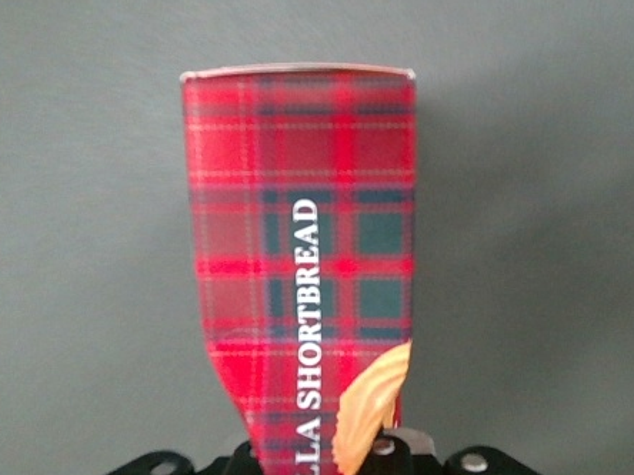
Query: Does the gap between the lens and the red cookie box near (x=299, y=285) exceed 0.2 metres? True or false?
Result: false
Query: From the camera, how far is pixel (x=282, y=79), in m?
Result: 0.09 metres
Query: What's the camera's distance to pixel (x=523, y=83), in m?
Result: 0.24 metres
